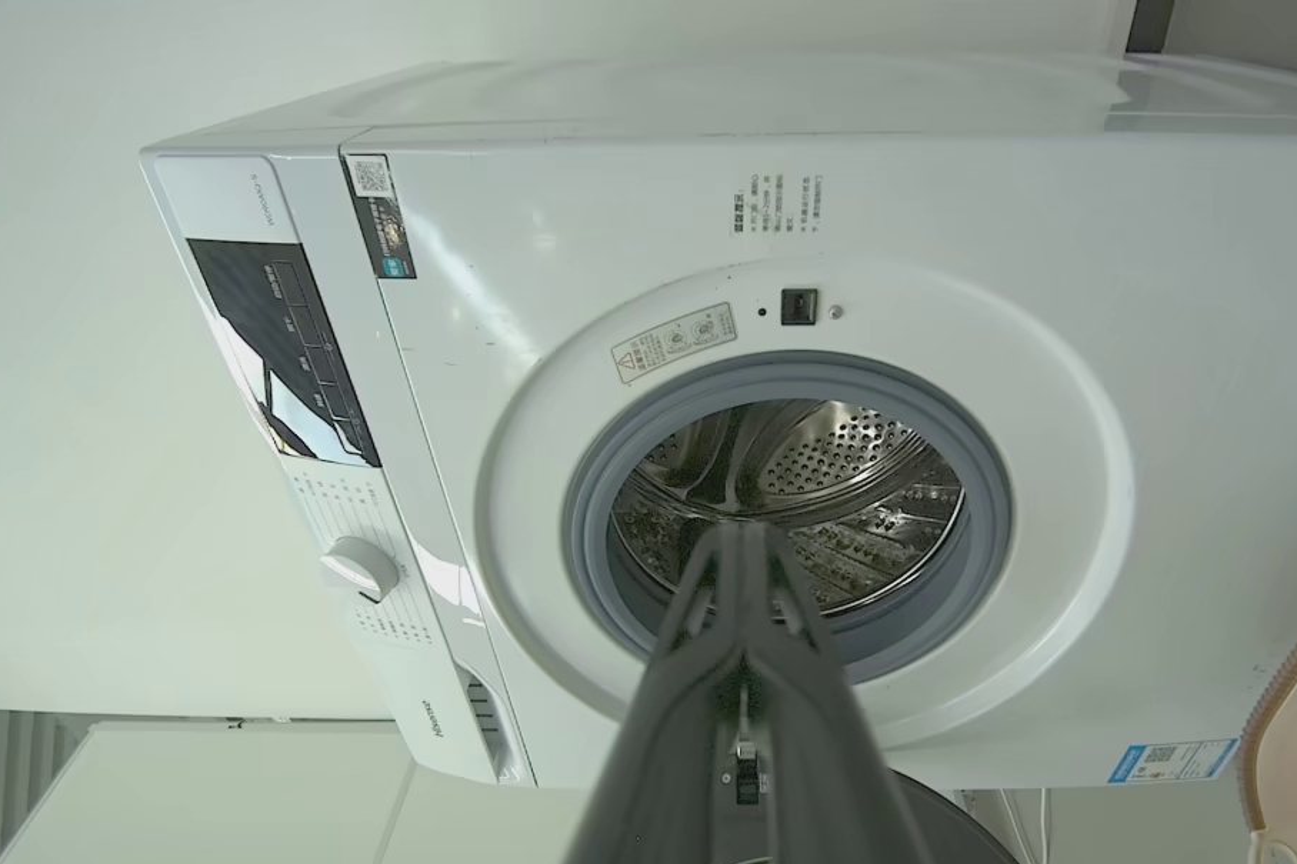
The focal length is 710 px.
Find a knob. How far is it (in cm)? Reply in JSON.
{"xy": [354, 559], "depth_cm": 52.3}
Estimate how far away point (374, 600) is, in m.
0.540
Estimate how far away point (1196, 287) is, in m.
0.400
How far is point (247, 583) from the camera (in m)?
1.266
